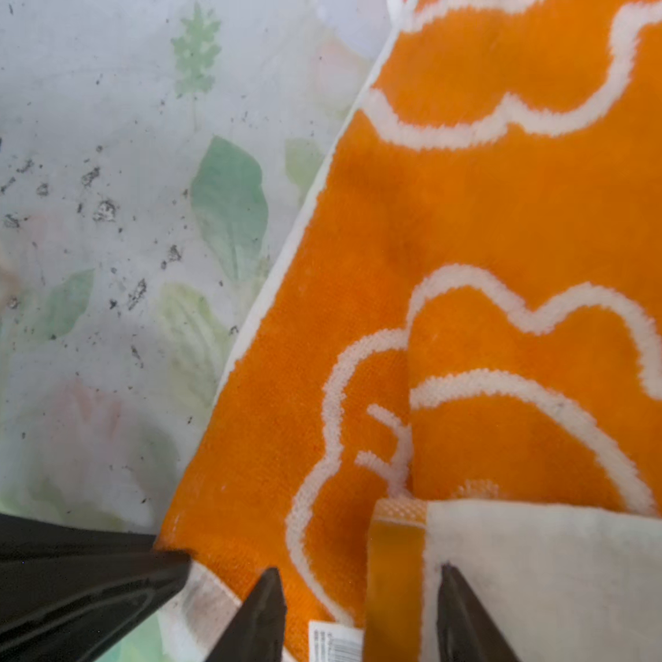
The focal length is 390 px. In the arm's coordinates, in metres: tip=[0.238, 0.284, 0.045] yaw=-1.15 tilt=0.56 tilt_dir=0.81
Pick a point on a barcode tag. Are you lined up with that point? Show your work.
Barcode tag: pixel (334, 641)
Spot straight below the gripper: (365, 568)
Gap right in the picture: about -0.014 m
Gap up in the picture: about -0.028 m
Picture right, in the arm's axes = (cos(yaw), sin(yaw)) = (cos(-1.15), sin(-1.15)) = (0.408, -0.913)
Picture up, in the arm's axes = (-sin(yaw), cos(yaw)) = (0.913, 0.408)
Move = gap right * picture right + gap up * picture up = -0.014 * (0.408, -0.913) + (-0.028) * (0.913, 0.408) = (-0.031, 0.001) m
New position = tip + move = (0.238, 0.284) + (-0.031, 0.001) = (0.207, 0.285) m
Length of the move = sqrt((-0.031)^2 + 0.001^2) = 0.031 m
Lined up (within 0.02 m)? 0.031 >= 0.02, so no
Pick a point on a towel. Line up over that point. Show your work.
Towel: pixel (542, 321)
Spot straight below the gripper: (365, 568)
Gap right in the picture: about 0.049 m
Gap up in the picture: about 0.063 m
Picture right, in the arm's axes = (cos(yaw), sin(yaw)) = (cos(-1.15), sin(-1.15)) = (0.408, -0.913)
Picture up, in the arm's axes = (-sin(yaw), cos(yaw)) = (0.913, 0.408)
Move = gap right * picture right + gap up * picture up = 0.049 * (0.408, -0.913) + 0.063 * (0.913, 0.408) = (0.078, -0.019) m
New position = tip + move = (0.238, 0.284) + (0.078, -0.019) = (0.316, 0.265) m
Length of the move = sqrt(0.078^2 + (-0.019)^2) = 0.080 m
Lined up before the move (within 0.02 m)? 0.080 >= 0.02, so no
